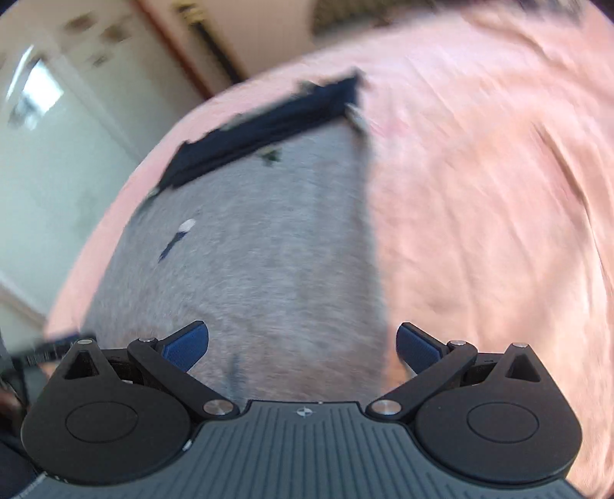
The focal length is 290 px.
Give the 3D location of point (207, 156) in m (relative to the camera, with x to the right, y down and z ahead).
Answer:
(-0.151, -0.158, 0.412)

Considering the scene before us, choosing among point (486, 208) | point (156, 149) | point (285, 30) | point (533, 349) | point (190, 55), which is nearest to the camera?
point (533, 349)

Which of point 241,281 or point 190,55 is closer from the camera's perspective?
point 241,281

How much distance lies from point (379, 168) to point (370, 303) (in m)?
0.132

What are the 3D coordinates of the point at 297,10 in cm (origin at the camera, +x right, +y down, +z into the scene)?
(-3.2, -121.4, 102.0)

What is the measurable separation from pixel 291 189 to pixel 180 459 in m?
0.262

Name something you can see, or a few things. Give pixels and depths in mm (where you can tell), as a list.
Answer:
- pink sheet (479, 191): 174 mm
- pale wall (57, 153)

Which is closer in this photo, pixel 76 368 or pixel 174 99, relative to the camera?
pixel 76 368

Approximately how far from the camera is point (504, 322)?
0.123 metres

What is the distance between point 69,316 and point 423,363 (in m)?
0.597

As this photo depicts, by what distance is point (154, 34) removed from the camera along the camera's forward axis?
1082 millimetres

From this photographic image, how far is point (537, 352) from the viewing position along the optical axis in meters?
0.104

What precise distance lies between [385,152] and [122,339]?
34.1 centimetres

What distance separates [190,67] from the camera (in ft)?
4.281

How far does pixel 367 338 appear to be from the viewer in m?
0.156

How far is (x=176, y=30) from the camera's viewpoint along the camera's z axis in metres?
1.102

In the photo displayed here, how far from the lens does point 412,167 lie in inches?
8.72

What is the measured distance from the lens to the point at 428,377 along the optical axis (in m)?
0.068
